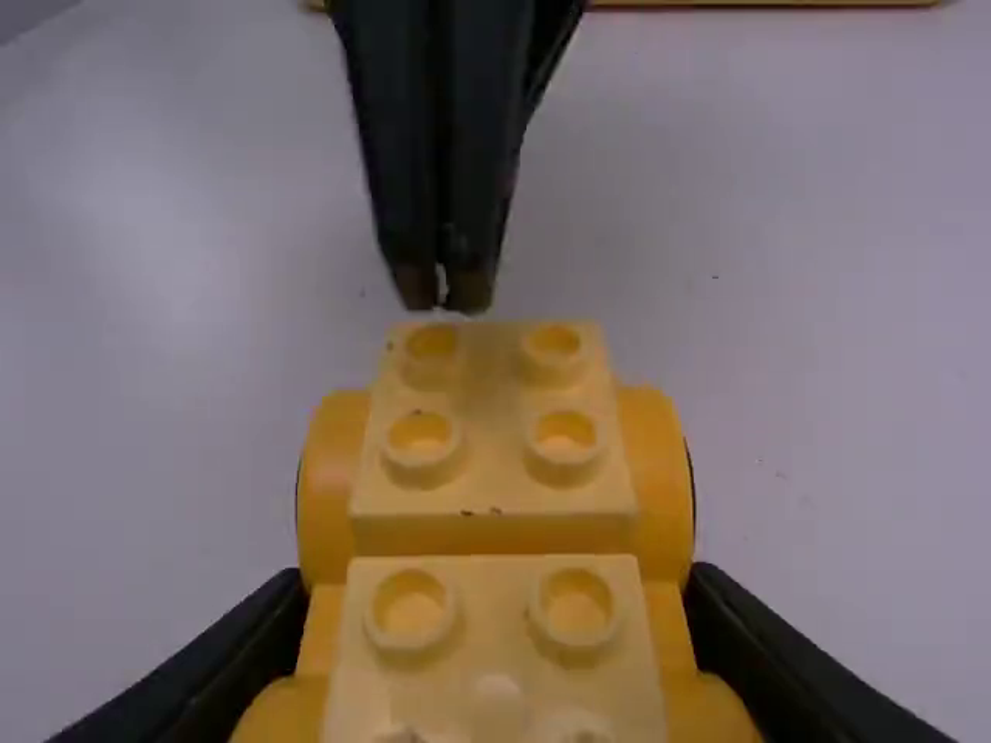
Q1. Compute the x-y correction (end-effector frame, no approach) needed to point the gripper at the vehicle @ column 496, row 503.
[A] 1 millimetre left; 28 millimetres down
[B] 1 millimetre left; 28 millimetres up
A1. [B]

